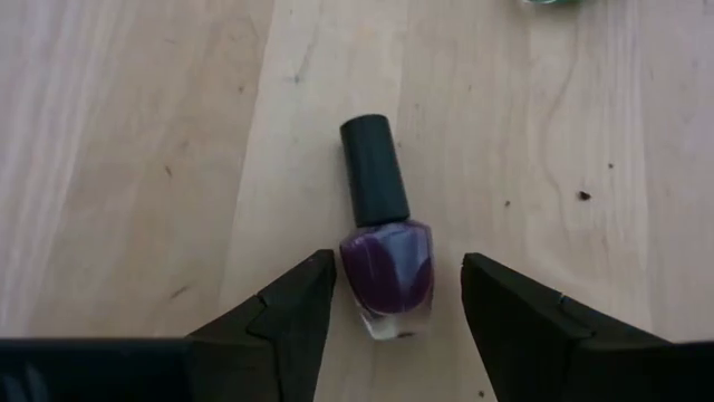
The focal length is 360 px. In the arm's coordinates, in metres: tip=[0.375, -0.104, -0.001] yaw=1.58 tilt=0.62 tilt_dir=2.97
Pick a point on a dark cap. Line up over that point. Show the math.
Dark cap: pixel (373, 168)
Where the gripper would land: (393, 264)
Gap right in the picture ≈ -0.008 m
Gap up in the picture ≈ 0.025 m
Picture right, in the arm's axes = (cos(yaw), sin(yaw)) = (cos(1.58), sin(1.58)) = (-0.009, 1.000)
Picture up, in the arm's axes = (-sin(yaw), cos(yaw)) = (-1.000, -0.009)
Move = gap right × picture right + gap up × picture up = -0.008 × (-0.009, 1.000) + 0.025 × (-1.000, -0.009) = (-0.025, -0.008) m
Target = tip + move = (0.375, -0.104) + (-0.025, -0.008) = (0.350, -0.112) m
Length of the move = √((-0.025)² + (-0.008)²) = 0.026 m
Lined up before the move (within 0.02 m)? 0.026 ≥ 0.02, so no
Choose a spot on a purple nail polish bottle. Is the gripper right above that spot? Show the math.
Purple nail polish bottle: pixel (386, 266)
Where the gripper would land: (393, 264)
Gap right in the picture ≈ -0.005 m
Gap up in the picture ≈ -0.002 m
Picture right, in the arm's axes = (cos(yaw), sin(yaw)) = (cos(1.58), sin(1.58)) = (-0.009, 1.000)
Picture up, in the arm's axes = (-sin(yaw), cos(yaw)) = (-1.000, -0.009)
Move = gap right × picture right + gap up × picture up = -0.005 × (-0.009, 1.000) + (-0.002) × (-1.000, -0.009) = (0.002, -0.005) m
Target = tip + move = (0.375, -0.104) + (0.002, -0.005) = (0.377, -0.109) m
Length of the move = √(0.002² + (-0.005)²) = 0.005 m
Lined up (within 0.02 m)? 0.005 < 0.02, so yes
